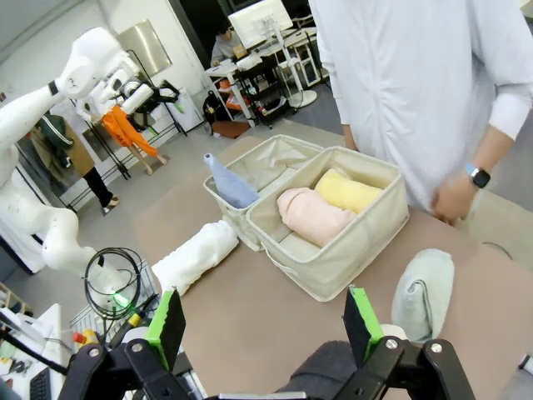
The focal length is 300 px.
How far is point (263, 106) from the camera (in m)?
3.255
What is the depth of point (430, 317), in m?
0.388
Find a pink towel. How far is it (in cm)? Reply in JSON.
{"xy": [306, 212], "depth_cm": 64.6}
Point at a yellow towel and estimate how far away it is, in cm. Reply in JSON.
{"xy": [345, 193], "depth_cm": 63.9}
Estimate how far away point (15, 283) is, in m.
3.437
